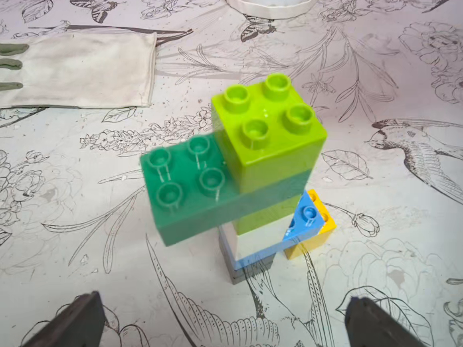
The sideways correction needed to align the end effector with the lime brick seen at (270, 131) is 1.5 cm to the right.
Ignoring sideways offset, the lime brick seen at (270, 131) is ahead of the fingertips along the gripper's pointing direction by 2.4 cm.
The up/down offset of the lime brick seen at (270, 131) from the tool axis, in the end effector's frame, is 5.5 cm up.
